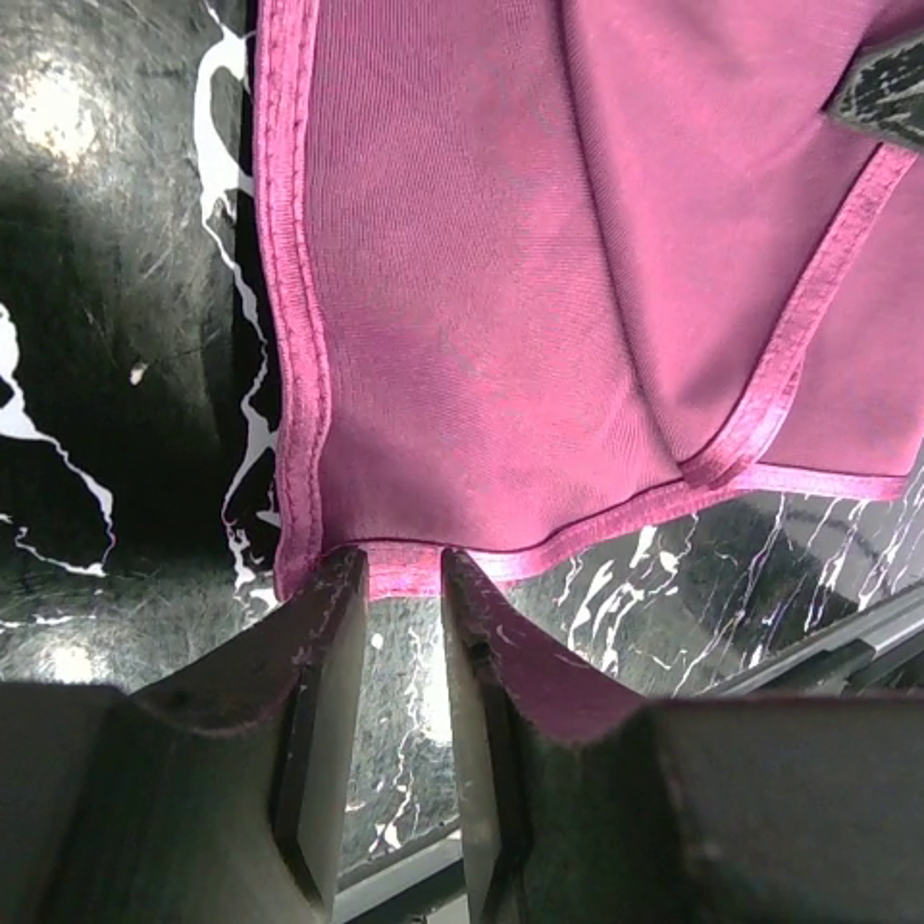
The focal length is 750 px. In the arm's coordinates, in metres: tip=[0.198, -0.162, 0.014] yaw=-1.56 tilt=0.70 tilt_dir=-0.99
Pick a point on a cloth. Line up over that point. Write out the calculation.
Cloth: at (595, 289)
Going straight down, the gripper lands at: (380, 549)
Gap right in the image ≈ 0.053 m
Gap up in the image ≈ 0.045 m
Image right, in the arm's axes = (cos(yaw), sin(yaw)) = (cos(-1.56), sin(-1.56)) = (0.011, -1.000)
Image up, in the arm's axes = (-sin(yaw), cos(yaw)) = (1.000, 0.011)
Move = gap right × image right + gap up × image up = 0.053 × (0.011, -1.000) + 0.045 × (1.000, 0.011) = (0.046, -0.053) m
New position = tip + move = (0.198, -0.162) + (0.046, -0.053) = (0.244, -0.215) m
Length of the move = √(0.046² + (-0.053)²) = 0.070 m
Lined up before moving (within 0.02 m)? 0.070 ≥ 0.02, so no
